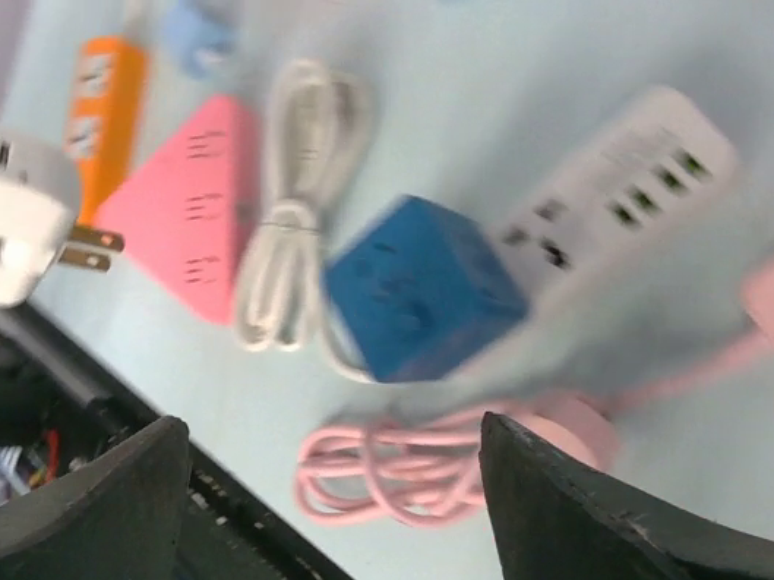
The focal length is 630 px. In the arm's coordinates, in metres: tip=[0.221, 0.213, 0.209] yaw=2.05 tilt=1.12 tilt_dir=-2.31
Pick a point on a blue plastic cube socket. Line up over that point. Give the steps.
Blue plastic cube socket: at (423, 292)
Going straight down, the gripper lands at: (570, 429)
Error right in the image ~ -0.028 m
Error up in the image ~ 0.054 m
Image right, in the arm's axes = (cos(yaw), sin(yaw)) = (cos(2.05), sin(2.05)) = (-0.461, 0.887)
Image up, in the arm's axes = (-sin(yaw), cos(yaw)) = (-0.887, -0.461)
Move = error right * image right + error up * image up = -0.028 * (-0.461, 0.887) + 0.054 * (-0.887, -0.461) = (-0.035, -0.050) m
New position = tip + move = (0.221, 0.213) + (-0.035, -0.050) = (0.186, 0.163) m
Length of the move = sqrt((-0.035)**2 + (-0.050)**2) = 0.061 m
Lined up already (within 0.02 m)? 0.061 >= 0.02, so no
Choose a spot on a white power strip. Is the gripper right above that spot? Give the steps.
White power strip: at (651, 172)
Going straight down, the gripper lands at: (570, 429)
Error right in the image ~ 0.049 m
Error up in the image ~ 0.107 m
Image right, in the arm's axes = (cos(yaw), sin(yaw)) = (cos(2.05), sin(2.05)) = (-0.461, 0.887)
Image up, in the arm's axes = (-sin(yaw), cos(yaw)) = (-0.887, -0.461)
Move = error right * image right + error up * image up = 0.049 * (-0.461, 0.887) + 0.107 * (-0.887, -0.461) = (-0.117, -0.006) m
New position = tip + move = (0.221, 0.213) + (-0.117, -0.006) = (0.104, 0.207) m
Length of the move = sqrt((-0.117)**2 + (-0.006)**2) = 0.117 m
Lined up (within 0.02 m)? 0.117 >= 0.02, so no
